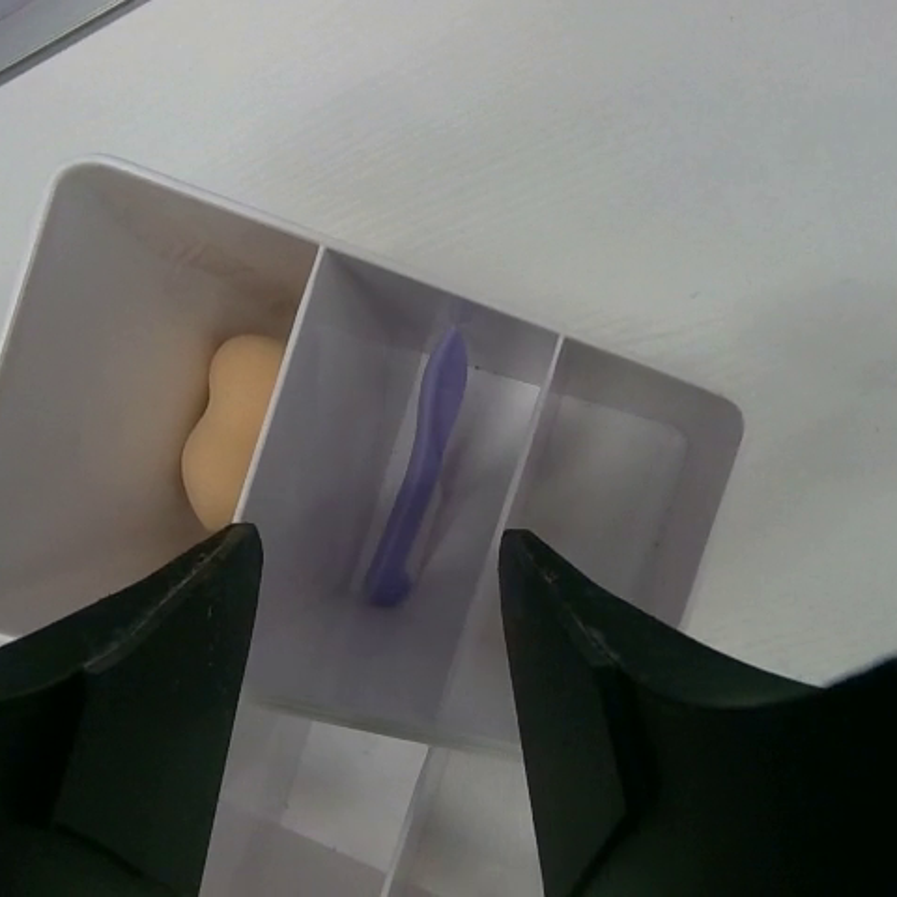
> Is the white plastic compartment box located at (96, 316) placed to the right of the hand?
no
> Which horizontal direction in the frame should the gripper slide to line up with the beige egg-shaped sponge located at (228, 440)?
left
> Does moving the gripper forward 30 mm result in the fingertips stopping short of the white plastic compartment box located at (96, 316)?
yes
